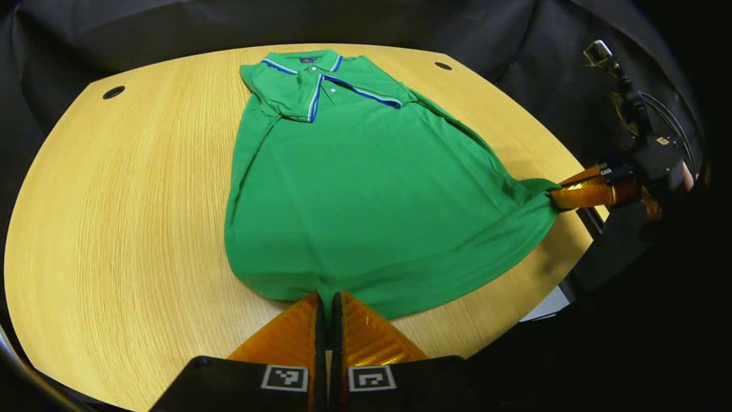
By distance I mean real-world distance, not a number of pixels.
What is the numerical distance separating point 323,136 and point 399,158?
9.6cm

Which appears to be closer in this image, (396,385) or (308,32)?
(396,385)

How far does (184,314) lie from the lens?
14.4 cm

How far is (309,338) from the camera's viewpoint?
0.317 ft

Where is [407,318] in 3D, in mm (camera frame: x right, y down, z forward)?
(36, 102, 189)

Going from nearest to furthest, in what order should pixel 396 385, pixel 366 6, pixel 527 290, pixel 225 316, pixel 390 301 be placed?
pixel 396 385
pixel 225 316
pixel 390 301
pixel 527 290
pixel 366 6

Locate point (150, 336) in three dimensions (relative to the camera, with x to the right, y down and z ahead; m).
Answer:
(-0.158, 0.119, 0.121)

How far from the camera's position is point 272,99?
31.4 cm

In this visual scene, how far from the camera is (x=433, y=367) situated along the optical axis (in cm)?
7.0

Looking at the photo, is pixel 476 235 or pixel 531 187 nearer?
pixel 476 235

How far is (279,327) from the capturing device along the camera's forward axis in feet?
0.34

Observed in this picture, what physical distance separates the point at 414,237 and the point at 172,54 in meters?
0.69

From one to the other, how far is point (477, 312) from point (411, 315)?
6.7 centimetres

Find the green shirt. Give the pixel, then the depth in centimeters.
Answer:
(368,197), 25.3 centimeters

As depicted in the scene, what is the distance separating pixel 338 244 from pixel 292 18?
63.1 cm

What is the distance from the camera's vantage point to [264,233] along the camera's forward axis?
20.4 cm

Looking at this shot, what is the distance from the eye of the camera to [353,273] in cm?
20.1

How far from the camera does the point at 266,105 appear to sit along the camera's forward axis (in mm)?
307
